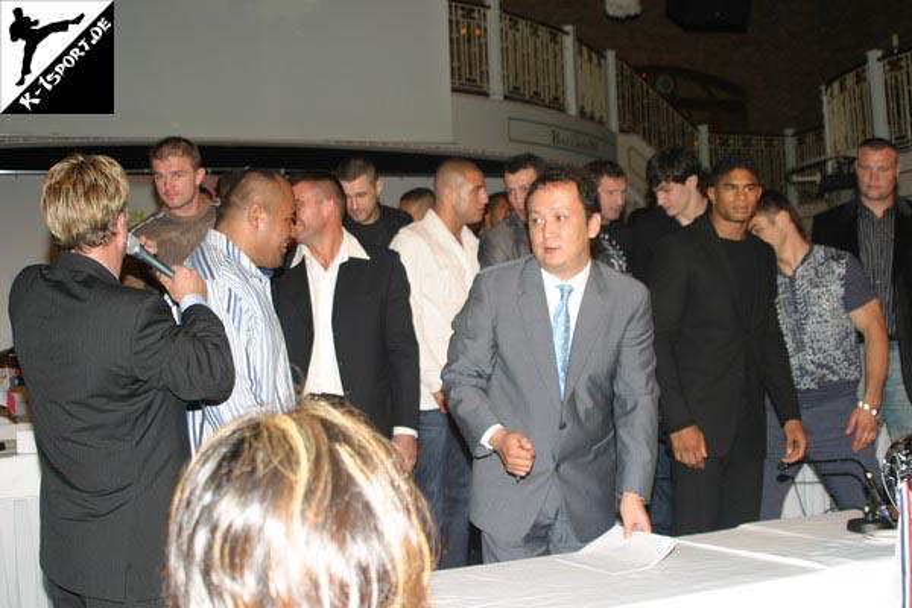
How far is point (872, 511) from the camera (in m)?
2.467
